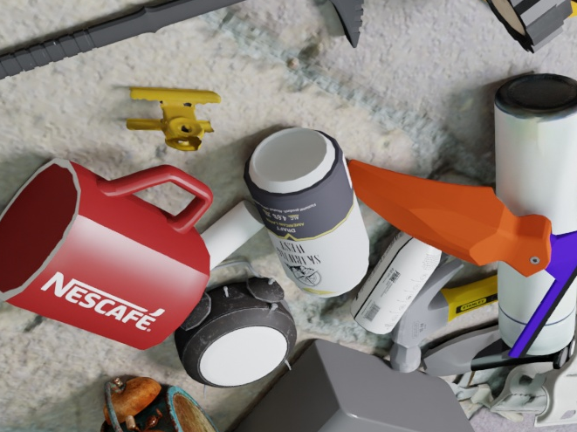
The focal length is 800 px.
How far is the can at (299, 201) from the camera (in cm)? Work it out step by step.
Opposite edges: (280, 130), (341, 295)
True size ≈ 12.0 cm
Apparent size = √((341 - 280)² + (295 - 130)²) = 176 px
Distance from the camera = focal length · true size / apparent size = 800 · 12.0 / 176 = 54.5 cm
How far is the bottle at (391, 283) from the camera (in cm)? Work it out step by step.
Opposite edges: (423, 242), (363, 328)
True size ≈ 8.4 cm
Apparent size = √((423 - 363)² + (328 - 242)²) = 105 px
Distance from the camera = focal length · true size / apparent size = 800 · 8.4 / 105 = 64.0 cm
